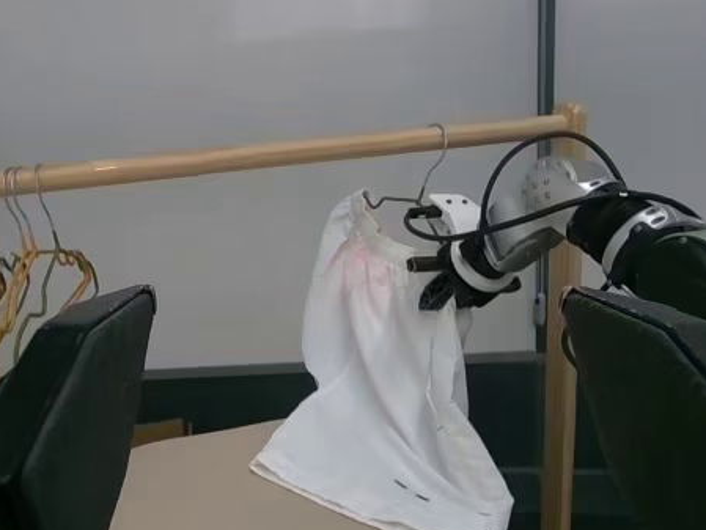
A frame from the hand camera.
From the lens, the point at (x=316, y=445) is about 68 cm away.
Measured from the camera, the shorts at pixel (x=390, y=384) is 66 cm away.
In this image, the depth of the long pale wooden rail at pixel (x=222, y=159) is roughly 66 cm.
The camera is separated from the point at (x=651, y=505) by 8 cm.
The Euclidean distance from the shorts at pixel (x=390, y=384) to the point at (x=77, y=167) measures 40 cm.
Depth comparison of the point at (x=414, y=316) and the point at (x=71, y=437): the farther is the point at (x=414, y=316).
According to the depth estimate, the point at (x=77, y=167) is 63 cm from the camera.
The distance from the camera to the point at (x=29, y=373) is 7 cm.
